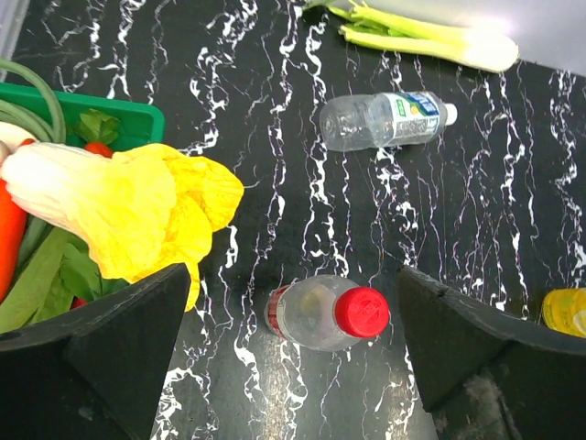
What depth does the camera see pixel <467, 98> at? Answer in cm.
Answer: About 58.9 centimeters.
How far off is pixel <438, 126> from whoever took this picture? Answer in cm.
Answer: About 49.0 centimeters.
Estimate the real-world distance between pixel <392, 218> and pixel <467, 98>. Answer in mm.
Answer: About 266 millimeters.
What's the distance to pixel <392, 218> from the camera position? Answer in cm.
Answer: About 50.2 centimeters.
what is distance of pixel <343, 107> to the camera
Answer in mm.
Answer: About 447 millimeters.
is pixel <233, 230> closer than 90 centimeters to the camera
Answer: Yes.
